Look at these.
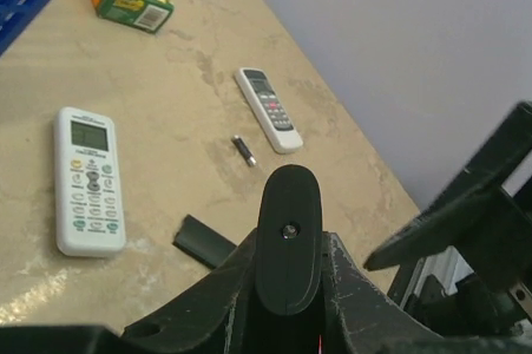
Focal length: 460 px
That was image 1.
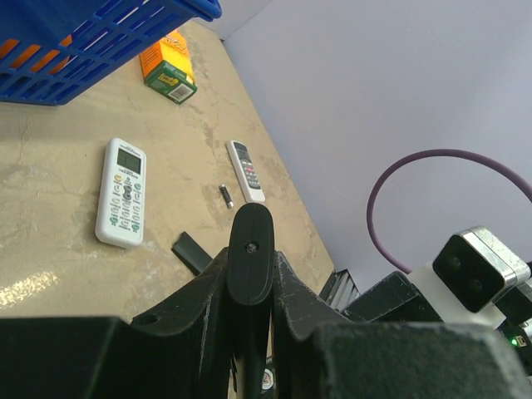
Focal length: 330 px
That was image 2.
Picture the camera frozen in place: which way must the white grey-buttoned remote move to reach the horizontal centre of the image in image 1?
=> Right
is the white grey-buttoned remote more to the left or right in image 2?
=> Left
